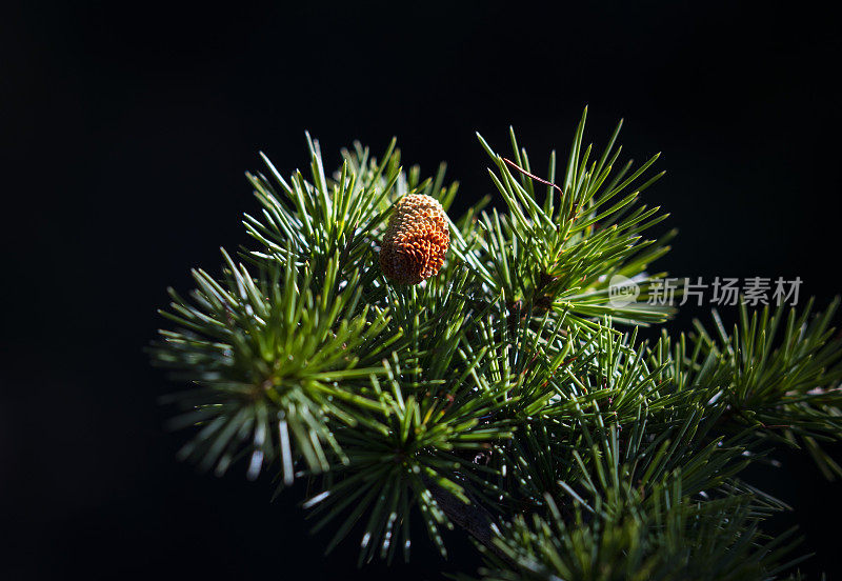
Q: Please report the distance between the lens and the cedar pollen cone. (in inches) Use a full sentence.
A: The range from the camera to the cedar pollen cone is 10.2 in.
Q: Can you tell how far point (305, 385) is from the camera (inches)? Use a full sentence.
A: Seen from the camera, point (305, 385) lies at a depth of 9.0 in.
Q: i need the depth for point (557, 268)
(in inches) Use a full sentence.
A: The image puts point (557, 268) at a depth of 10.8 in.
Q: Depth of point (553, 367) from the viewer (inches)? Use a full sentence.
A: The camera's distance to point (553, 367) comes out to 10.2 in.
Q: Between point (305, 385) and the cedar pollen cone at pixel (415, 240), how far is it (inches)? Use a full sentence.
A: The direct distance between the cedar pollen cone at pixel (415, 240) and point (305, 385) works out to 2.1 in.
Q: Estimate the camera's range to point (832, 348). (in inches) Use a full sentence.
A: Point (832, 348) lies at roughly 10.4 in from the camera.
Q: Quick check: how far is point (553, 367) from point (557, 268) (inches)? Use a full sentence.
A: Going straight from point (553, 367) to point (557, 268) covers 1.2 in.
